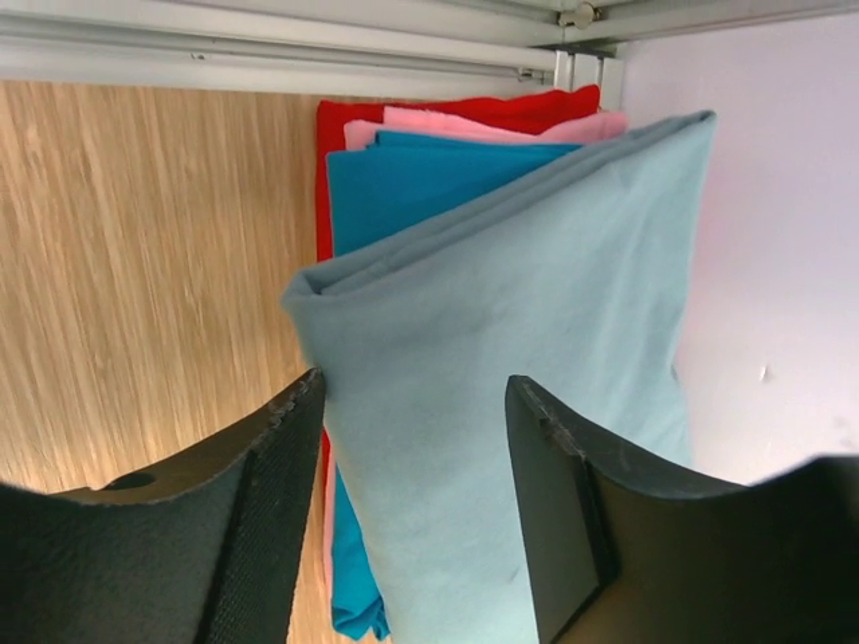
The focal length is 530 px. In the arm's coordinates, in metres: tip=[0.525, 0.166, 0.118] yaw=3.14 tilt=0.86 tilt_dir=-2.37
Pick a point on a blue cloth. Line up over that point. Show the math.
Blue cloth: pixel (395, 184)
Going straight down, the gripper lands at: (389, 374)
Error right in the image ≈ 0.026 m
Error up in the image ≈ 0.053 m
Image right, in the arm's axes = (cos(yaw), sin(yaw)) = (cos(3.14), sin(3.14)) = (-1.000, 0.002)
Image up, in the arm's axes = (-sin(yaw), cos(yaw)) = (-0.002, -1.000)
Move = error right × image right + error up × image up = 0.026 × (-1.000, 0.002) + 0.053 × (-0.002, -1.000) = (-0.026, -0.053) m
Target = tip + move = (0.525, 0.166) + (-0.026, -0.053) = (0.499, 0.113) m
Length of the move = √((-0.026)² + (-0.053)²) = 0.059 m
Lined up already (within 0.02 m)? 0.059 ≥ 0.02, so no
